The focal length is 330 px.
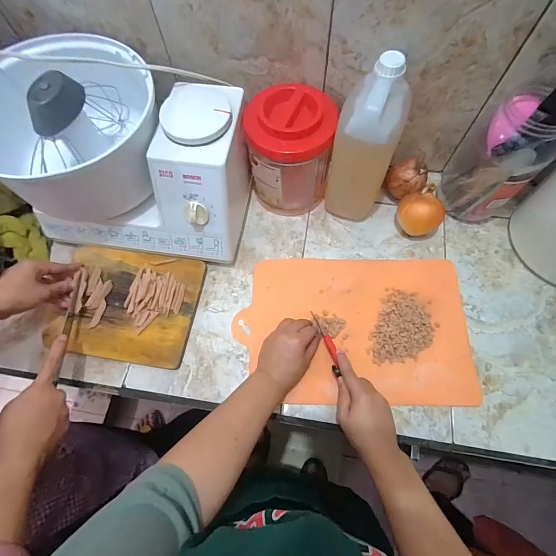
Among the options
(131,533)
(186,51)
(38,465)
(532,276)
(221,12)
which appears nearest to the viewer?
(131,533)

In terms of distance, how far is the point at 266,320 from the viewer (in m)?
0.541

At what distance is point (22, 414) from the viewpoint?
374 millimetres

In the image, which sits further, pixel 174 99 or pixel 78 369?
pixel 78 369

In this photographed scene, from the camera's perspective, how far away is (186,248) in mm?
549

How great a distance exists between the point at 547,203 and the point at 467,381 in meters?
0.305

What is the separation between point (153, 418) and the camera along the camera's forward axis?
1199mm

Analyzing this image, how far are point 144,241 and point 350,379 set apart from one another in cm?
39.8

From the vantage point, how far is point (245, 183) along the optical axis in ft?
1.889

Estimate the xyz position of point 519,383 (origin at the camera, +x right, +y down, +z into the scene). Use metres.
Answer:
(0.369, 0.160, 0.496)

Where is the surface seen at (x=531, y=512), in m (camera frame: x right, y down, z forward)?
(0.845, 0.783, 1.085)

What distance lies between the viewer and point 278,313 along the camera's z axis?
54.3 centimetres

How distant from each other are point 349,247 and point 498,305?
26.3cm

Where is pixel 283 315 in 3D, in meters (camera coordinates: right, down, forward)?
(0.010, 0.063, 0.541)

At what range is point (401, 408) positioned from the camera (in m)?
0.486

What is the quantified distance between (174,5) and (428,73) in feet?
1.221

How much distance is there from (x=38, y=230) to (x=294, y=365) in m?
0.541

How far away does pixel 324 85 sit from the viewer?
1.704 feet

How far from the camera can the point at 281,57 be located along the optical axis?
19.39 inches

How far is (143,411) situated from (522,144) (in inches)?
51.10

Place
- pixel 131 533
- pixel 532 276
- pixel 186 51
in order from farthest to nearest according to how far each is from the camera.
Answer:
pixel 532 276, pixel 186 51, pixel 131 533

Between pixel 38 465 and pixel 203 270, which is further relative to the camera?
pixel 203 270

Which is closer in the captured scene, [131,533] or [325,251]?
[131,533]
